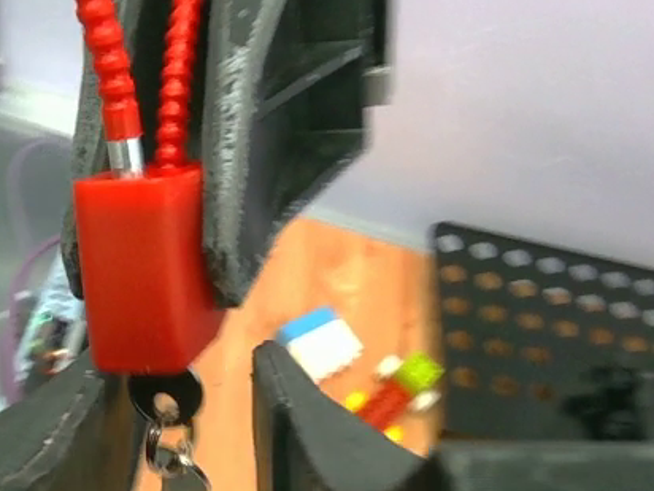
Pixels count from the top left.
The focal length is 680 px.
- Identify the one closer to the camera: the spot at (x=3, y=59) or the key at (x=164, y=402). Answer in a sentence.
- The key at (x=164, y=402) is closer.
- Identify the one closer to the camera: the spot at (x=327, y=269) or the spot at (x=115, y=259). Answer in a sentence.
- The spot at (x=115, y=259) is closer.
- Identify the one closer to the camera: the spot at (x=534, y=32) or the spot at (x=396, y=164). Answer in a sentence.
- The spot at (x=534, y=32) is closer.
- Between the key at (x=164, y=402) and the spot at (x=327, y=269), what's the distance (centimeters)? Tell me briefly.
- Estimated: 68.2 centimeters.
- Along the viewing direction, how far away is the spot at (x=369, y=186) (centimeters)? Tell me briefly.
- Around 87.9 centimeters.
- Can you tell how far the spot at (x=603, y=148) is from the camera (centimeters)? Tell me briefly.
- Roughly 81.8 centimeters from the viewpoint.
